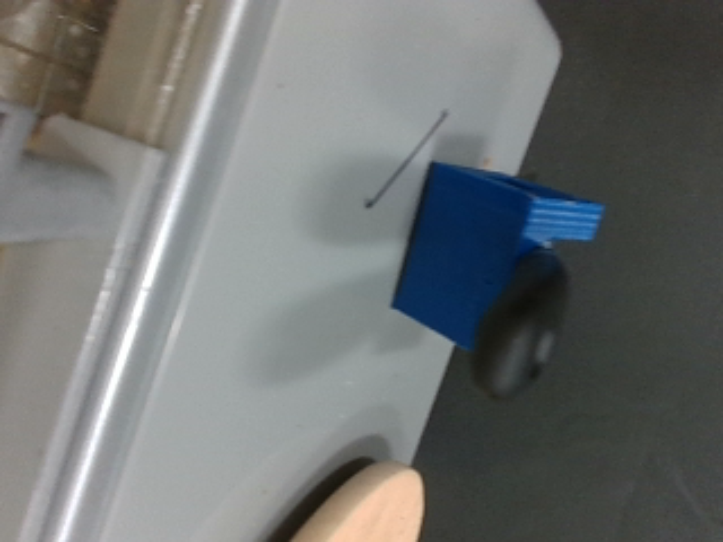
Depth-wise, of point [536, 195] and point [651, 450], the nearer is point [536, 195].
The camera sees point [554, 290] at a depth of 15.3 centimetres.
The distance between the lens and point [231, 425] is 17.1 centimetres.
In camera coordinates, point [615, 414] has a depth of 39.5 centimetres.
